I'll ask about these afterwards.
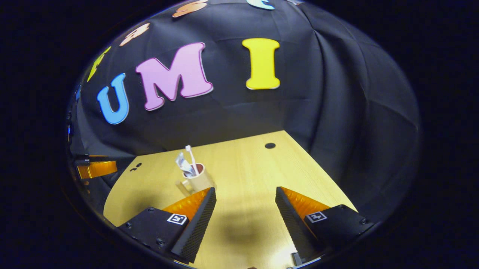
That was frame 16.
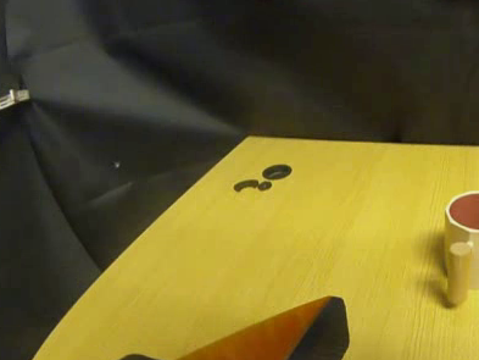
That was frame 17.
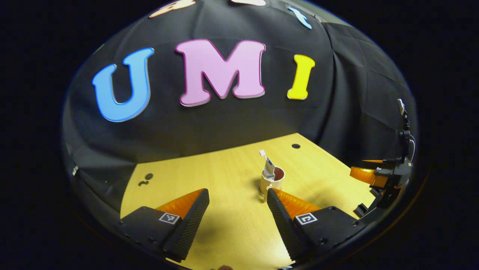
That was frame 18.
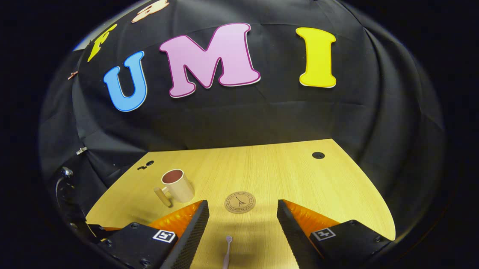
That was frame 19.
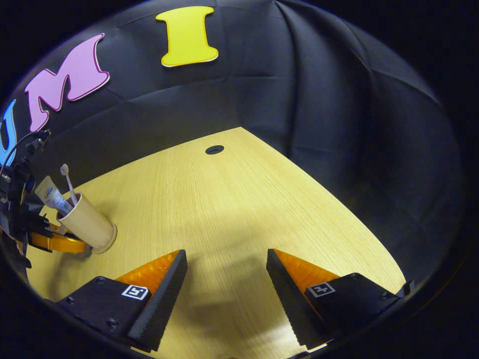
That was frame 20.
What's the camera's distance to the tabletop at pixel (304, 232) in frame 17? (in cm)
Its depth is about 52.8 centimetres.
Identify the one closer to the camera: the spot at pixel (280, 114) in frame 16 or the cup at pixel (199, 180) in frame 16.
Should be the cup at pixel (199, 180) in frame 16.
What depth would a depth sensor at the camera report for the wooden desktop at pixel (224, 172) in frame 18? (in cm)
Somewhere near 48.0 centimetres.
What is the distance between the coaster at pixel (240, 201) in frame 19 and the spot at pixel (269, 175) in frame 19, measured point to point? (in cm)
Approximately 14.4 centimetres.
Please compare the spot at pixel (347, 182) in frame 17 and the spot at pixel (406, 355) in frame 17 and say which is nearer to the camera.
I'd say the spot at pixel (406, 355) in frame 17.
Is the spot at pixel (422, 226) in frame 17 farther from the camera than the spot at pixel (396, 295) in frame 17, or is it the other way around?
It's the spot at pixel (422, 226) in frame 17.
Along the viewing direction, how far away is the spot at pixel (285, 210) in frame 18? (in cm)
Roughly 8.1 centimetres from the viewpoint.
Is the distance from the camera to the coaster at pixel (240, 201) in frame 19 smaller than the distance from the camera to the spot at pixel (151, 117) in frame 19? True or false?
True
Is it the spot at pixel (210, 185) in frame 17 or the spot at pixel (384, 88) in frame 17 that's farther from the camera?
Farther: the spot at pixel (210, 185) in frame 17
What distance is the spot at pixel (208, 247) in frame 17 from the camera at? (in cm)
Roughly 55.7 centimetres from the viewpoint.
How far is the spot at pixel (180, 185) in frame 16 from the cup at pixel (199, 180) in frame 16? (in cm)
My estimate is 6.0 centimetres.
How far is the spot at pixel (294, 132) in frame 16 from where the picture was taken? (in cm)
Maybe 66.8 centimetres.
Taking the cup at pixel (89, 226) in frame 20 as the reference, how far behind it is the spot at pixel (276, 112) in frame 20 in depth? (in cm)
Roughly 33.8 centimetres farther from the camera.
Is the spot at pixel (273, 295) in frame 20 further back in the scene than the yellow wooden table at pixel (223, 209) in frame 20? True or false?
False
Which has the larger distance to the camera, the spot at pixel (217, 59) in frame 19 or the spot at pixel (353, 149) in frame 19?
I'd go with the spot at pixel (353, 149) in frame 19.
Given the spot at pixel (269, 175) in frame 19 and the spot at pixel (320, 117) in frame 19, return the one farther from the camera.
It's the spot at pixel (320, 117) in frame 19.
